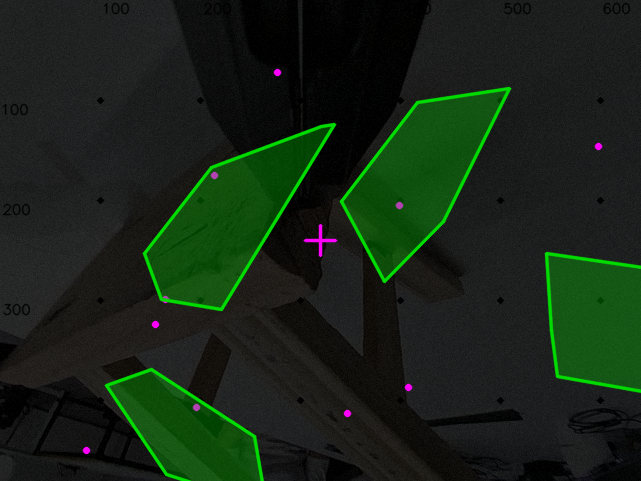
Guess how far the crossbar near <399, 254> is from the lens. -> Roughly 0.242 m
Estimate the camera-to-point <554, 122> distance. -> Roughly 0.173 m
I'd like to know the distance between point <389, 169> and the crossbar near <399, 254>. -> Roughly 0.074 m
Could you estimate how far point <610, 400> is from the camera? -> Roughly 0.480 m
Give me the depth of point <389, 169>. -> Roughly 0.207 m
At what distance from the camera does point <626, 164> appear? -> Roughly 0.186 m
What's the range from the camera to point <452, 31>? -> Roughly 0.148 m
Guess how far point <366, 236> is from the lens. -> Roughly 0.229 m
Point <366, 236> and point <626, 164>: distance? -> Roughly 0.166 m
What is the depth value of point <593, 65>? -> Roughly 0.150 m
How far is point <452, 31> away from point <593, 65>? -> Roughly 0.075 m
